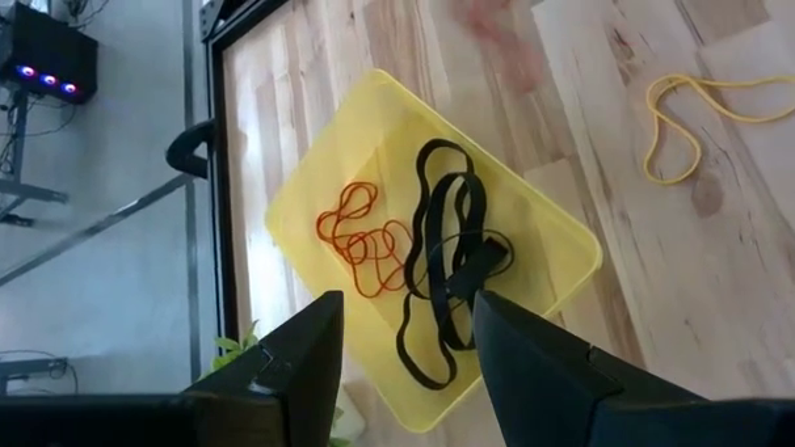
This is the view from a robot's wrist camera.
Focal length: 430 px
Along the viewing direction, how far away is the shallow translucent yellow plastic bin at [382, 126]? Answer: 42.1 cm
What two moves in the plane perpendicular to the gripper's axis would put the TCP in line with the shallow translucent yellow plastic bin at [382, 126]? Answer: left: 0.7 cm, up: 1.7 cm
